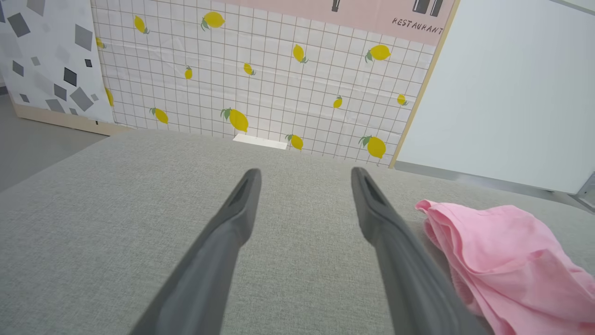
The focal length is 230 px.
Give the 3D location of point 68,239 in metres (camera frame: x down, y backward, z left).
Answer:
(0.080, -0.208, 0.223)

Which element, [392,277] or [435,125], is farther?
[435,125]

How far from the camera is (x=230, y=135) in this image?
3.198 ft

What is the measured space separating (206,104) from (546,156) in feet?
5.270

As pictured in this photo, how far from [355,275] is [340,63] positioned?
746 mm

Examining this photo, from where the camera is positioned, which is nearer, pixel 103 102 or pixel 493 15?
pixel 493 15

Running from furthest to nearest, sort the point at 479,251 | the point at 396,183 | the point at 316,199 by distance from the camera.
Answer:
the point at 396,183, the point at 316,199, the point at 479,251

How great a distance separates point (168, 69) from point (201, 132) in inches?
10.78

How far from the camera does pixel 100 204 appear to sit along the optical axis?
253mm

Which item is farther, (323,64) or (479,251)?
(323,64)

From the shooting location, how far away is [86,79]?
91.5cm

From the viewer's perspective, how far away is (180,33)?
2.627 ft

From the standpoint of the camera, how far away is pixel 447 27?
2.383 ft

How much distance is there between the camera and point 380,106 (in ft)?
2.828

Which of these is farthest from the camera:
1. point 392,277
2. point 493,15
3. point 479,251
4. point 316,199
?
point 493,15

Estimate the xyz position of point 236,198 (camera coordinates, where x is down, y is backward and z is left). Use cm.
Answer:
(1.6, -9.0, 2.4)

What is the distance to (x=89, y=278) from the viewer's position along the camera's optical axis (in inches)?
7.14

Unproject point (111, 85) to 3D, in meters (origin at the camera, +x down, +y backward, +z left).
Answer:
(-0.303, -0.921, 0.781)

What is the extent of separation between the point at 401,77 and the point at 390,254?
88.0 centimetres

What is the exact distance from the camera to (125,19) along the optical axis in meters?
0.790

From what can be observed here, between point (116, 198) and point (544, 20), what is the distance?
1377 millimetres

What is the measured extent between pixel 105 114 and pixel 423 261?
1316 millimetres

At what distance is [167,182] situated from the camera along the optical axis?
30.2cm
